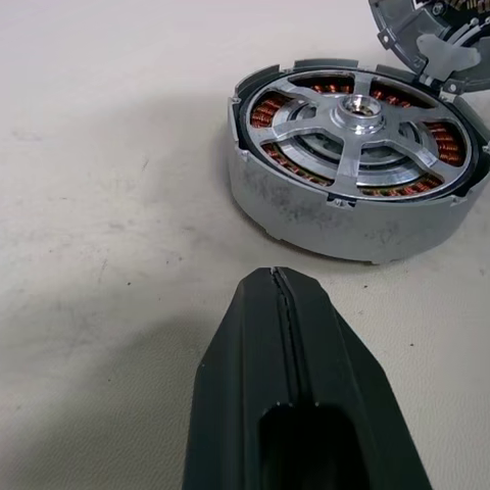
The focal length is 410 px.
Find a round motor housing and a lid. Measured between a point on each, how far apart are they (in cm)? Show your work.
Round motor housing: at (355, 165), depth ≈ 13.0 cm
Lid: at (461, 45), depth ≈ 14.4 cm
Offset in the image plane ≈ 6.4 cm
Depth offset = 14.4 - 13.0 = 1.4 cm
Total distance = √(offset in the image plane² + depth offset²) = √(6.4² + 1.4²) = 6.6 cm
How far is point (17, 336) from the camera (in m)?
0.110
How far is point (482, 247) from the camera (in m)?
0.142
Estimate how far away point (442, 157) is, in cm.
14.1
